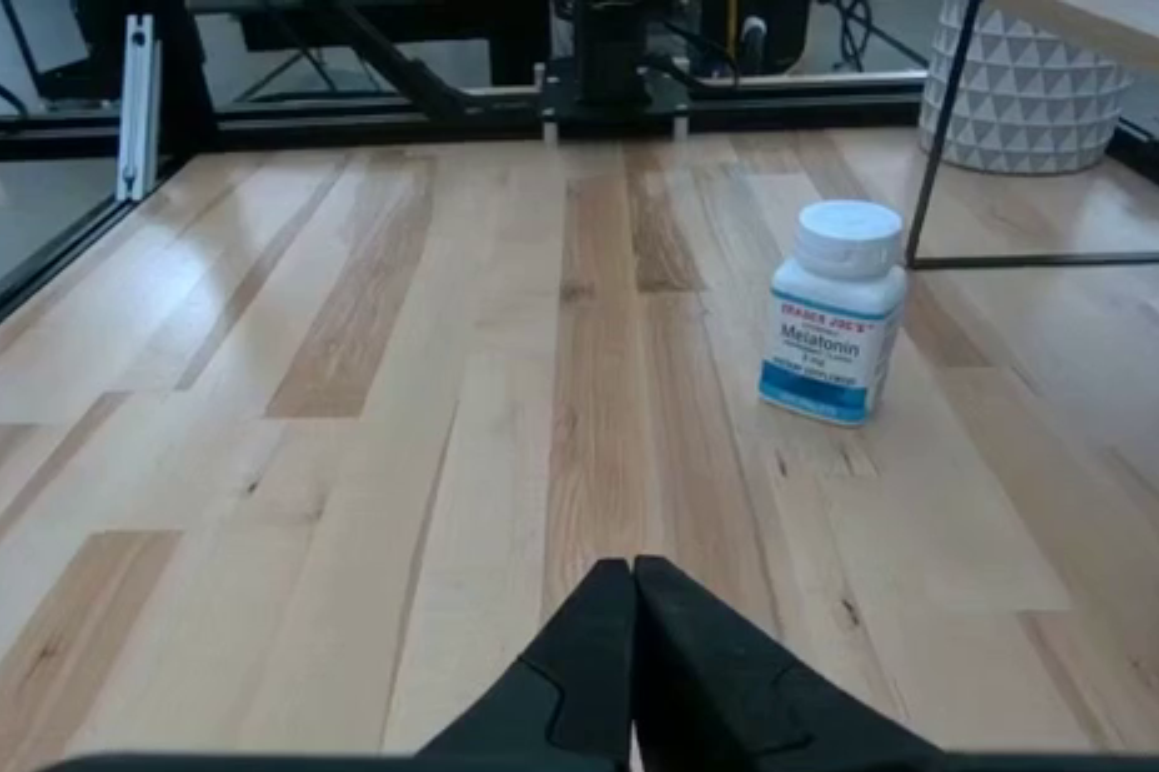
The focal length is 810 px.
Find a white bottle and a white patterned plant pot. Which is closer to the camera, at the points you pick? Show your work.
White bottle: at (840, 278), depth ~ 31.0 cm
White patterned plant pot: at (1040, 91), depth ~ 53.4 cm
Depths: 31.0 < 53.4
Closer: white bottle
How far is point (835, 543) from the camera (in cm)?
29.3
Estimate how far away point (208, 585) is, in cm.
28.7
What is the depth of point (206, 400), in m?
0.38
